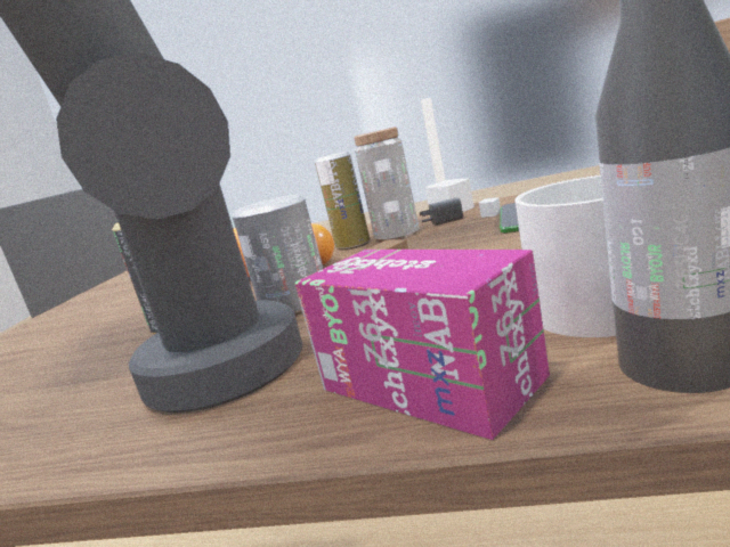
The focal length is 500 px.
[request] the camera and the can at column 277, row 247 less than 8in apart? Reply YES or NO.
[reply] NO
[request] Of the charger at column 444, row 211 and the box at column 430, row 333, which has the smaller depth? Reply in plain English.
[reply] The closer one is the box.
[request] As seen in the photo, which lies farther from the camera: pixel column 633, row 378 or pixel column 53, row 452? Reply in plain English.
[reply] I think pixel column 53, row 452.
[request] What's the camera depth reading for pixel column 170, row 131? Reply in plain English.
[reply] About 12.2in from the camera.
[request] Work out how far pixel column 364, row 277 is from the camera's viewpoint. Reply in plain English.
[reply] Around 11.3in.
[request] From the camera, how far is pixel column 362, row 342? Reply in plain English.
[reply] 11.3in or so.
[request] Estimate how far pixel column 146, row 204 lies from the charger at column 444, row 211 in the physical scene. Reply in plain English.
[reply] I get 19.5in.
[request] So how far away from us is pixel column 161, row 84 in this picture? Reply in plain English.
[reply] Estimated at 12.0in.
